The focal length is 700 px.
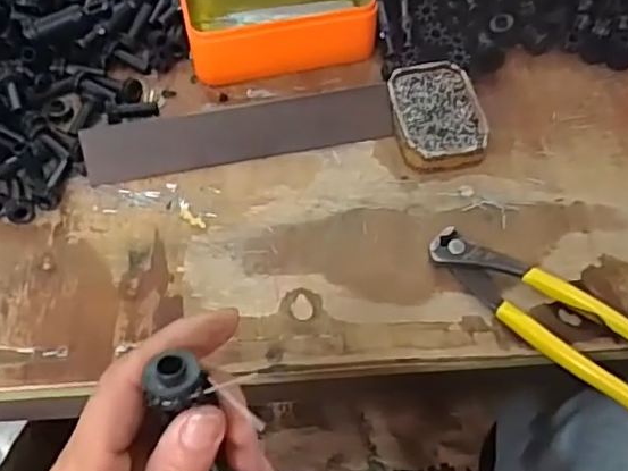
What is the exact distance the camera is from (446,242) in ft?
1.45

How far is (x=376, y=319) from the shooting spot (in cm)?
42.9

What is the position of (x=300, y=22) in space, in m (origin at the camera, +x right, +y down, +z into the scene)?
(-0.010, -0.160, 0.528)

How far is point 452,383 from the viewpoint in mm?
1101

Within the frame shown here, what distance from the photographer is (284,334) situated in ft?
1.39

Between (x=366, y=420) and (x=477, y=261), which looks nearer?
(x=477, y=261)

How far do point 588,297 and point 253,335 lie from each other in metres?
0.20

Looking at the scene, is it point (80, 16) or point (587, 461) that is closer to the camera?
point (587, 461)

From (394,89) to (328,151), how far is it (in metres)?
0.07

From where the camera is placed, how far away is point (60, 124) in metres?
0.52

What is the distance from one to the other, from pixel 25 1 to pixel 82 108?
0.10m

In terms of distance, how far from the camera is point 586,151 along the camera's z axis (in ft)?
1.62

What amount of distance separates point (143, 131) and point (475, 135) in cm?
23.7

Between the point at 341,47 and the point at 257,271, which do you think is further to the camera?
the point at 341,47

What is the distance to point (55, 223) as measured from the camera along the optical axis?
470 millimetres

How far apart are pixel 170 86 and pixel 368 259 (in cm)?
21.2

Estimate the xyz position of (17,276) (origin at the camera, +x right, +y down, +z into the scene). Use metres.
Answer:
(-0.190, 0.026, 0.447)

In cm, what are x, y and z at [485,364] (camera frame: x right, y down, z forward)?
(10.2, 7.7, 41.1)

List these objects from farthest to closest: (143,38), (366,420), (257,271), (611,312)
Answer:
(366,420)
(143,38)
(257,271)
(611,312)

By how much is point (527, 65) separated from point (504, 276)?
19.2 cm

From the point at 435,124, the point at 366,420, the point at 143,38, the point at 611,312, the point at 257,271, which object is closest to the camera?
the point at 611,312

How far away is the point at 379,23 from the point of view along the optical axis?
551 millimetres

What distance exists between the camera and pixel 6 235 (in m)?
0.46
